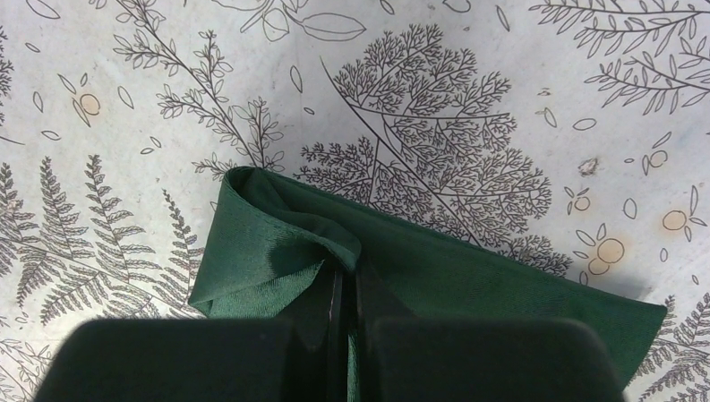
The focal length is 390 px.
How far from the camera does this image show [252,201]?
0.139 meters

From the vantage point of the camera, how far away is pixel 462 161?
0.139 metres

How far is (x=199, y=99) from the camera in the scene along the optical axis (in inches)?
5.38

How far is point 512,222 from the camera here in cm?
14.6

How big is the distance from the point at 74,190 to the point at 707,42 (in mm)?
229

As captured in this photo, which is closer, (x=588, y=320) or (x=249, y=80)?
(x=249, y=80)

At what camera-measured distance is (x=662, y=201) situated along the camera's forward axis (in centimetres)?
14.0

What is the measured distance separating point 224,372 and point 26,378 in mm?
233

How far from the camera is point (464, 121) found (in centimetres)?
13.4

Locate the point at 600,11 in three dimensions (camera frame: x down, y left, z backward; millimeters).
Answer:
(-59, -77, -120)

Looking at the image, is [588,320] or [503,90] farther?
[588,320]

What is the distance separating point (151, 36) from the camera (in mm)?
130

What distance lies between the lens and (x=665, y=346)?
16.1cm

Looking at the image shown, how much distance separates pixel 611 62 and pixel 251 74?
119 millimetres

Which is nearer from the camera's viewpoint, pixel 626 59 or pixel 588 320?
pixel 626 59

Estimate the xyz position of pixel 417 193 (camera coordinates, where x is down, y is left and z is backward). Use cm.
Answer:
(-0.3, -2.3, -14.4)

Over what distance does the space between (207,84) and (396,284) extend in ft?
0.337

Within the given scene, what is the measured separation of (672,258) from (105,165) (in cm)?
22.3

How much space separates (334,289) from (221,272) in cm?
6.3

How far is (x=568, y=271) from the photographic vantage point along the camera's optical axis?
152 millimetres

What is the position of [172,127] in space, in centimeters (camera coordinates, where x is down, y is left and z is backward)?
(-2.7, 6.7, -14.1)
